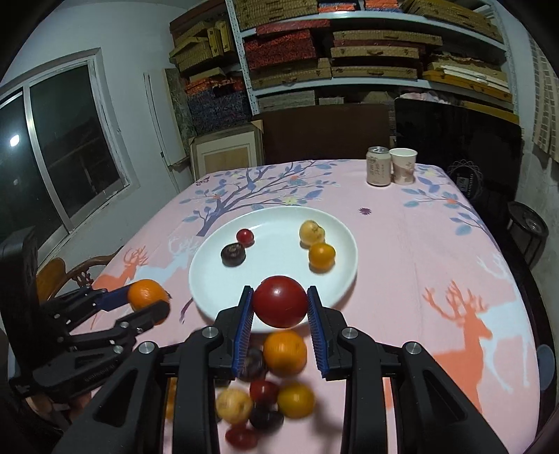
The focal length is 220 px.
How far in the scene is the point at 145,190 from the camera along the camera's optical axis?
4.278 ft

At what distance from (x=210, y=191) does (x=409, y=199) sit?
565 millimetres

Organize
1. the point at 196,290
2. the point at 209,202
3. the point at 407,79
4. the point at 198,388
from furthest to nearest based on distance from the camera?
the point at 407,79, the point at 209,202, the point at 196,290, the point at 198,388

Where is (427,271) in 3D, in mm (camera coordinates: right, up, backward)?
(219, -49, -266)

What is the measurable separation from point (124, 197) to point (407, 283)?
1572 mm

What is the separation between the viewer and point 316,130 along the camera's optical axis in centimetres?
123.4

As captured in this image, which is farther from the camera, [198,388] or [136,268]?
[136,268]

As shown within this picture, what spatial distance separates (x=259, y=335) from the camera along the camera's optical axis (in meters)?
0.242

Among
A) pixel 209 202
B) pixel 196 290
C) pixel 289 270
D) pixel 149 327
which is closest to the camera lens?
pixel 149 327

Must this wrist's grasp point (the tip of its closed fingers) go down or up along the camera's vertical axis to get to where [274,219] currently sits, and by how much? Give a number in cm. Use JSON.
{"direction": "up", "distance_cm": 7.2}

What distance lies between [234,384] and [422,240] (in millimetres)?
360

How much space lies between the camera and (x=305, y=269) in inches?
12.54

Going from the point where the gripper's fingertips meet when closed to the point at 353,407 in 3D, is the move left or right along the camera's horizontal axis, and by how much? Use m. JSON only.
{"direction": "right", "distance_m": 0.020}

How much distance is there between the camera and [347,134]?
1.182 meters

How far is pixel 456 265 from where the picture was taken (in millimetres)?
253

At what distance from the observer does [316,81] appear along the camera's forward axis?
1.060 metres

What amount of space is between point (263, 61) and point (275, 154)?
657 mm

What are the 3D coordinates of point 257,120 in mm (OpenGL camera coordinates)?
(-161, 802, -1303)

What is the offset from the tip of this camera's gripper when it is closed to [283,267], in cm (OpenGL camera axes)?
(0.2, -0.9, -20.3)

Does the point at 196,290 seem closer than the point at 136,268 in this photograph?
Yes

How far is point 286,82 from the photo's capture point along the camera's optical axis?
111.1 centimetres

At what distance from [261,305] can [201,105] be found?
1849 mm

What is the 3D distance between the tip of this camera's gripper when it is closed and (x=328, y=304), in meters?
0.123

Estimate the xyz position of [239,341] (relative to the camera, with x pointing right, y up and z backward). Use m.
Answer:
(-0.017, -0.041, -0.078)

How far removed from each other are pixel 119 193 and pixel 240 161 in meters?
0.901

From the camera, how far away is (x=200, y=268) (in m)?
0.332
